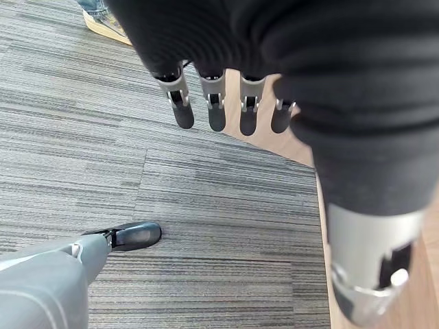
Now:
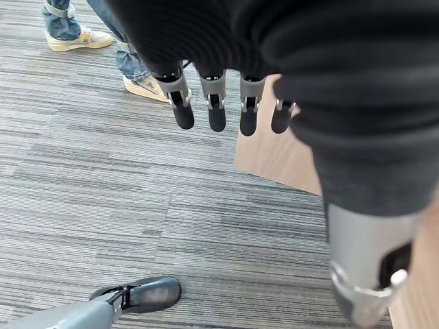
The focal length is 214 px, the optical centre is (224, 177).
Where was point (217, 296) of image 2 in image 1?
[192, 236]
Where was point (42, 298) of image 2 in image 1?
[27, 242]
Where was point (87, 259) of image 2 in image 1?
[67, 207]
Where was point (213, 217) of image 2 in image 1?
[188, 172]
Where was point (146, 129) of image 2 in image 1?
[114, 77]
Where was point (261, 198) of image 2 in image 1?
[233, 156]
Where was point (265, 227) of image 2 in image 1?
[235, 181]
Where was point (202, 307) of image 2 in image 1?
[179, 244]
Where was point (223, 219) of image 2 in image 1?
[197, 174]
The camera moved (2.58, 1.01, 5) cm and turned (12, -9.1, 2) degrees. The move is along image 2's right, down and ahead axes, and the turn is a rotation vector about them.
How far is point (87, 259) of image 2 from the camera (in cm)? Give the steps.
Match in image 1: (67, 207)
Lens distortion: small
Without the rotation = (67, 207) rotated by (-12, 9.1, -2) degrees = (110, 254)
Parallax in x = 110 - 87 = 23 px
Pixels from centre = 110 - 224 = -114 px
Depth = (focal length * move right - pixels from centre * move ahead) / parallax = (214 * 2.58 - (-114) * 5) / 23 = (552.12 - (-570)) / 23 = 1122.12 / 23 = 48.8 cm
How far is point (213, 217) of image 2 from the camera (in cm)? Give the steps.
Match in image 1: (188, 172)
Lens distortion: small
Without the rotation = (188, 172) rotated by (-12, 9.1, -2) degrees = (223, 218)
Parallax in x = 223 - 213 = 10 px
Pixels from centre = 223 - 224 = -1 px
Depth = (focal length * move right - pixels from centre * move ahead) / parallax = (214 * 2.58 - (-1) * 5) / 10 = (552.12 - (-5)) / 10 = 557.12 / 10 = 55.7 cm
